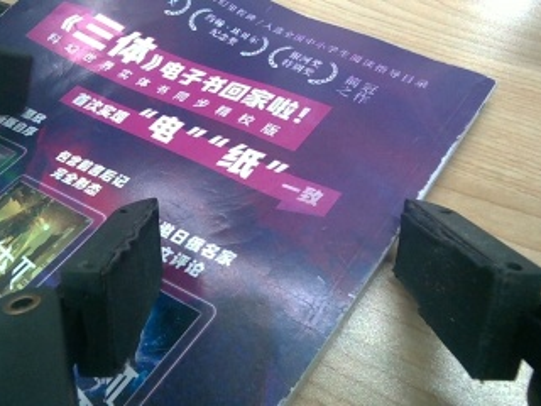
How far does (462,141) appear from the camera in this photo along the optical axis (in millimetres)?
130

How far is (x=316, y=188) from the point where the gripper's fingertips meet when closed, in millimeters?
16

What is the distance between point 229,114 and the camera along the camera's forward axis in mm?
131

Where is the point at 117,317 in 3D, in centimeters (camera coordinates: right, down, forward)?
(-2.7, 2.0, 6.3)

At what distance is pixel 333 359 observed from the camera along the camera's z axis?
9.7 cm

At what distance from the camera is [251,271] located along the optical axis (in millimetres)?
100

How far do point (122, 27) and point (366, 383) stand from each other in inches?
6.33

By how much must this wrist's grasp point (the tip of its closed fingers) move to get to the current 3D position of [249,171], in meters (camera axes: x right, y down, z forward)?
(-0.009, -0.016, 0.005)

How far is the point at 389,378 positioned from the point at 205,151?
85mm

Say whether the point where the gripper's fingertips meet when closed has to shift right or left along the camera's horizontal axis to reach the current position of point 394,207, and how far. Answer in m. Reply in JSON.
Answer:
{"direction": "right", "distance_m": 0.034}

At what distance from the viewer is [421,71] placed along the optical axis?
0.14 metres

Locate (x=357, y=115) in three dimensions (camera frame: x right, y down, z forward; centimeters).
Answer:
(2.9, -3.0, 12.7)

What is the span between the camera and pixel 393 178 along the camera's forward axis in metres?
0.11

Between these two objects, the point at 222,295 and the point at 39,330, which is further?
the point at 222,295

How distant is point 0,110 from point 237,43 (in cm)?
9.1

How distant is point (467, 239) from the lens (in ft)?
0.23

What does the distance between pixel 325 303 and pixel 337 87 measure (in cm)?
7.9

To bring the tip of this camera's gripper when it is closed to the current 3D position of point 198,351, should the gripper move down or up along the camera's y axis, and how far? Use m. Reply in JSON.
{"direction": "down", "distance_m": 0.030}

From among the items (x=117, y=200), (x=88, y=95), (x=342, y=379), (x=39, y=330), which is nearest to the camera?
(x=39, y=330)

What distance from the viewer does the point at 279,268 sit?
0.10 metres

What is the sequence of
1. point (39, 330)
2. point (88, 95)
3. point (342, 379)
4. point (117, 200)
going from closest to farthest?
1. point (39, 330)
2. point (342, 379)
3. point (117, 200)
4. point (88, 95)

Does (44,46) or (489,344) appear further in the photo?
(44,46)

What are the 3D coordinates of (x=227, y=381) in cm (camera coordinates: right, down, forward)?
(-1.0, 4.2, 8.6)

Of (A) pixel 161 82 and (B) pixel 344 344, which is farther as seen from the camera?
(A) pixel 161 82

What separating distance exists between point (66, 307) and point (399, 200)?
0.09 meters

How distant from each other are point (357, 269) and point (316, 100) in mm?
64

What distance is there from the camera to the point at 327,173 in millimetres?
116
